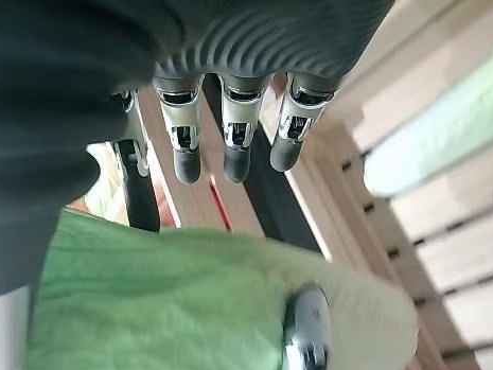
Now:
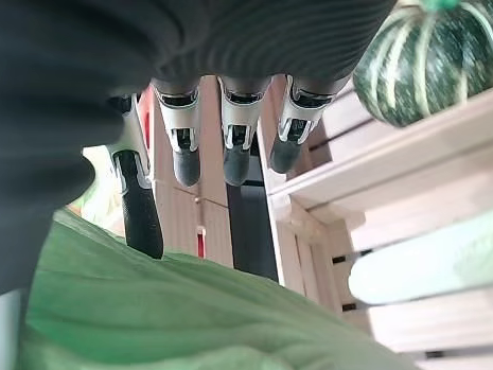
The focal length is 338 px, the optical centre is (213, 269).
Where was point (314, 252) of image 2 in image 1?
[322, 166]
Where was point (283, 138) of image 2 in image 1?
on the gripper
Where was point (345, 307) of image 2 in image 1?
[366, 209]
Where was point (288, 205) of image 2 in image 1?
hidden
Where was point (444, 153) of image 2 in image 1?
[427, 15]
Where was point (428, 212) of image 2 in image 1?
[425, 84]
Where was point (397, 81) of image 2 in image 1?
out of view
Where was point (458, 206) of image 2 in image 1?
[453, 67]
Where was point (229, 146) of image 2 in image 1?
on the gripper
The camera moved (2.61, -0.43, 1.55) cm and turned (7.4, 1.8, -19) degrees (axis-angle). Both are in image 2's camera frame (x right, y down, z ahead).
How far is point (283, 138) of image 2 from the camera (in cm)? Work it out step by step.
Same point in image 1: it moves with the camera, so can't triangulate
Estimated depth ≈ 14.5 cm
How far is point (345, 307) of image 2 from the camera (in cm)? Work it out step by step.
Same point in image 1: (366, 209)
Lens distortion: small
Without the rotation = (366, 209) rotated by (-7.4, -1.8, 19) degrees = (357, 303)
Disparity in x = 357 − 345 = 12 px
Pixels from centre = 357 − 213 = 144 px
Depth = (focal length × move right − pixels from centre × move ahead) / disparity = (338 × 2.61 − 144 × 1.55) / 12 = (882.18 − 223.2) / 12 = 658.98 / 12 = 54.9 cm
